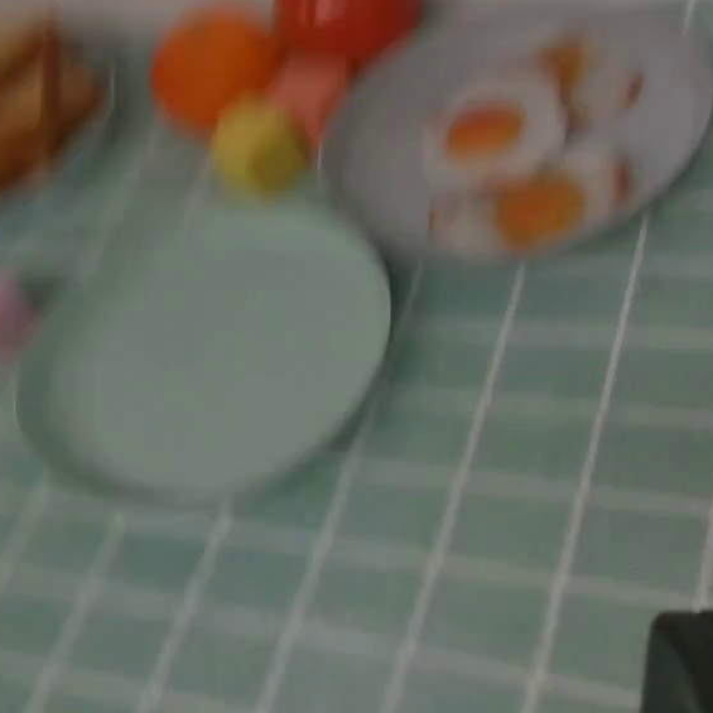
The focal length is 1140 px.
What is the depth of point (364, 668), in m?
0.428
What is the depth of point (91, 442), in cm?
52.6
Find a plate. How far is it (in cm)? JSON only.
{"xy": [202, 359], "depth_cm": 53.1}
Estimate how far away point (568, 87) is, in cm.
54.7
